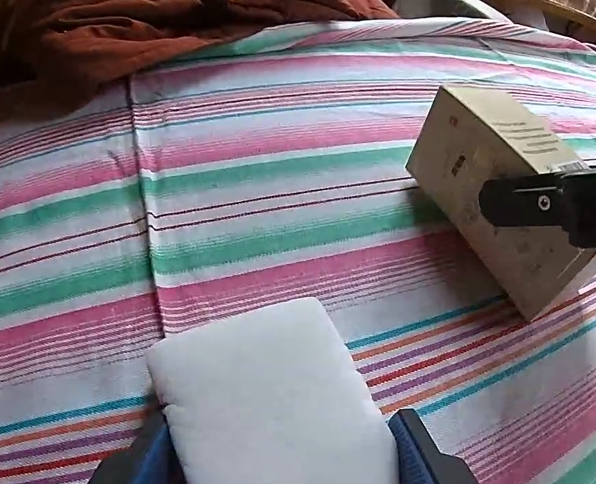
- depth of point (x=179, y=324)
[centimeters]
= 13.9
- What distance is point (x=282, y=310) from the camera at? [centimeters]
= 12.5
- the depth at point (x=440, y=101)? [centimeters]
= 17.1
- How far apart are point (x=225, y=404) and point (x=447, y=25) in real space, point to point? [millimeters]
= 401
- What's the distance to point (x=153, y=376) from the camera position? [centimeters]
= 10.7
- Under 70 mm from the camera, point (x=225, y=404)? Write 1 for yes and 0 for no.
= 0
